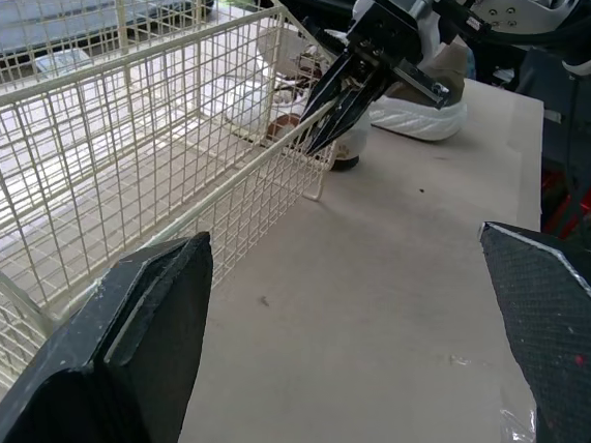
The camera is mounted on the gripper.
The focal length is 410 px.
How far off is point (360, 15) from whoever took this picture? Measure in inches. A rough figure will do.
About 10 in.
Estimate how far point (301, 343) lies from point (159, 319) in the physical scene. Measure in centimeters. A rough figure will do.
About 19 cm, straight-line.
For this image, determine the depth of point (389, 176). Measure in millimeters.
Point (389, 176) sits about 399 mm away.
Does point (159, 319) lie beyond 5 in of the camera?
no
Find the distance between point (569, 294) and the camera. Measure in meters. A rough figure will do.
It's roughly 0.07 m from the lens.
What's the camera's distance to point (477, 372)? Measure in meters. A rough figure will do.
Point (477, 372) sits about 0.24 m away.
